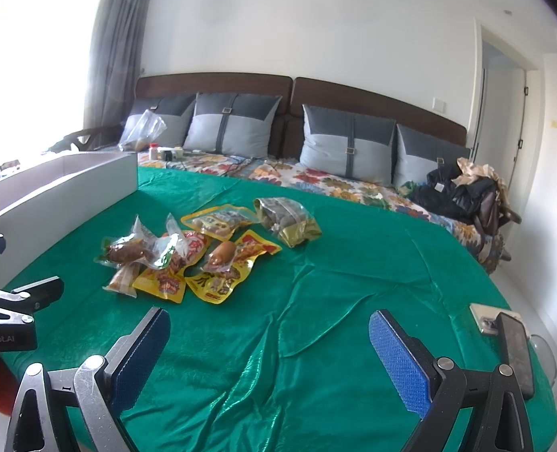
Query: What's the range from the camera to the dark headboard located at (375, 95), in meters? Just the number.
Result: 1.39
Query: For this image, determine the depth of the surface at (351, 121). (in meters) Just the number.
Result: 1.37
Query: I want to know how far the surface at (160, 299) is from the dark headboard located at (375, 95). (in meters) Just the number.
Result: 1.68
Query: Please tell me the depth of the surface at (352, 79) as seen from the camera. (in meters) Just the number.
Result: 1.43
